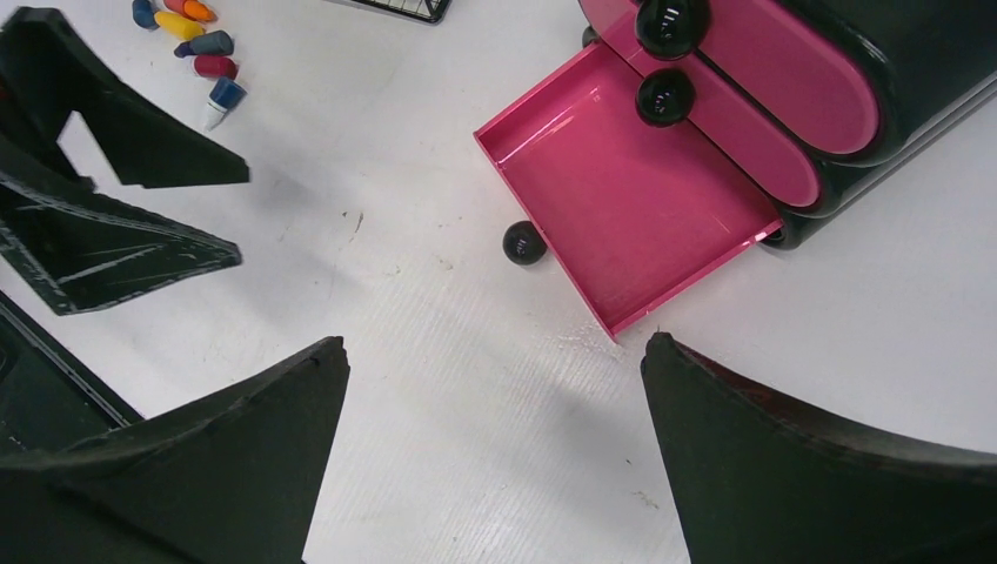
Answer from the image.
If the blue-capped marker @ column 226, row 96 and the round black knob @ column 669, row 24 are sorted by x with reverse=True, which ends up last, the round black knob @ column 669, row 24 or the blue-capped marker @ column 226, row 96? the blue-capped marker
With view-space z negative in front of the camera, would the round black knob @ column 669, row 24 or the blue-capped marker @ column 226, row 96 have a z of greater magnitude? Answer the blue-capped marker @ column 226, row 96 or the round black knob @ column 669, row 24. the blue-capped marker
If someone who confuses left with right were asked to point at the object on the right here, which would they point at, the round black knob @ column 669, row 24 or the blue-capped marker @ column 226, row 96? the blue-capped marker
